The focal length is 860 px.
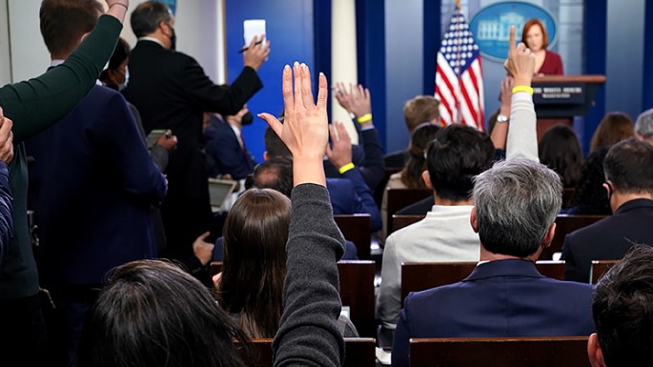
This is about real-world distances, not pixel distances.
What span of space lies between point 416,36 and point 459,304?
7596 millimetres

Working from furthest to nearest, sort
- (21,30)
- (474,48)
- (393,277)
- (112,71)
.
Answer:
(474,48)
(21,30)
(112,71)
(393,277)

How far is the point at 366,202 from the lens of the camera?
381 centimetres

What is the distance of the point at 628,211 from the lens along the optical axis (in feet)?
9.61

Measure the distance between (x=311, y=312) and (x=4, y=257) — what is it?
0.62 m

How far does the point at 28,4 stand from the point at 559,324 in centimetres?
325

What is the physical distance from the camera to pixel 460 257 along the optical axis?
2.79m

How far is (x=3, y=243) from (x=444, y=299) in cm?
99

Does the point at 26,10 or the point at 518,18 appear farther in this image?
the point at 518,18

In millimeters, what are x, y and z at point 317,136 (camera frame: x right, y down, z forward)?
(-14, -73, 1347)

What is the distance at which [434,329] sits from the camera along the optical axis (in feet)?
6.47

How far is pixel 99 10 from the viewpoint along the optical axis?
285 centimetres

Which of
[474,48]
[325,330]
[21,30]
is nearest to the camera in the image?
[325,330]

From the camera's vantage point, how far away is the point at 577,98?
6.48m

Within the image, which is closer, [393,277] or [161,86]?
[393,277]

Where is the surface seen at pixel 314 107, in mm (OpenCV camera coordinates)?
(-20, -123, 1390)

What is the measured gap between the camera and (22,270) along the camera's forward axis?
230 centimetres

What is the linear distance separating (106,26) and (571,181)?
9.56ft

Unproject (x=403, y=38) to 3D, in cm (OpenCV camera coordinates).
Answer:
(83, -157, 931)

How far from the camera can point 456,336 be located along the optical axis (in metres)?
1.96

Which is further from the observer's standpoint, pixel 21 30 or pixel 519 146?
pixel 21 30

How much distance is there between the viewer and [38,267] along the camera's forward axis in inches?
114

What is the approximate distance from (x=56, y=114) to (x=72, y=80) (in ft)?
0.30
